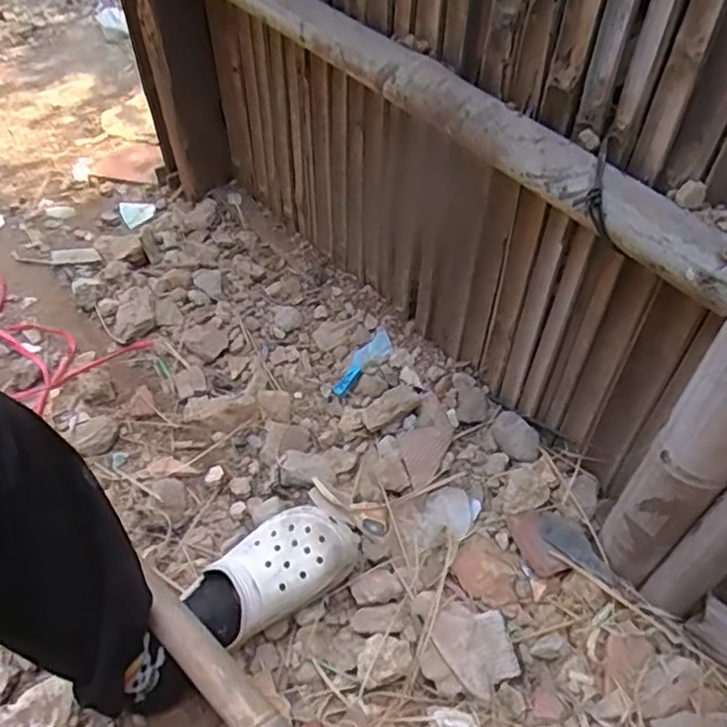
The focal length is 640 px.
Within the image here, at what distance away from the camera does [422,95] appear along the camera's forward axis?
0.66m

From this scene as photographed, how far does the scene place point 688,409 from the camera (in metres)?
0.58

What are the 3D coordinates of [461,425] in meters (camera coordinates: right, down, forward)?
(0.132, 0.083, 0.863)

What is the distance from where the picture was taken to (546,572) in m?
0.75

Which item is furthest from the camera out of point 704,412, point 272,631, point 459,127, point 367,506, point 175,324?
point 175,324

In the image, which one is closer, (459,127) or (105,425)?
(459,127)

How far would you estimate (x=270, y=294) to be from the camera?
1.03 m

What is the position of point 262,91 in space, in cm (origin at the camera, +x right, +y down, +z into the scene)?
(-16.0, -43.3, 102.1)

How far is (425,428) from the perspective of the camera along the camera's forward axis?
2.801 feet

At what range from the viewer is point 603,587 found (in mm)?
729

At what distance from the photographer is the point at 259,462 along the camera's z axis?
87.6 cm

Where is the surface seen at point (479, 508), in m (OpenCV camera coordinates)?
(0.146, 0.182, 0.805)

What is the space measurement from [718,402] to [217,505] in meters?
0.59

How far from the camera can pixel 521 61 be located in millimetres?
625

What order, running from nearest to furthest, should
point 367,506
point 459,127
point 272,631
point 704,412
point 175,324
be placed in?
1. point 704,412
2. point 459,127
3. point 272,631
4. point 367,506
5. point 175,324

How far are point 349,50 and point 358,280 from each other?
37.3 centimetres

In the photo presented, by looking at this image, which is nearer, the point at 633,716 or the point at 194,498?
the point at 633,716

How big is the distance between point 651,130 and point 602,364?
0.26 m

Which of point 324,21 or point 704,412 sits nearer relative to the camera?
point 704,412

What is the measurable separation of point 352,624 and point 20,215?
0.93 m

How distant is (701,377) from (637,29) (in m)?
0.30

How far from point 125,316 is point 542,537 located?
0.69 meters

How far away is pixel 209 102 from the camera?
3.622 ft
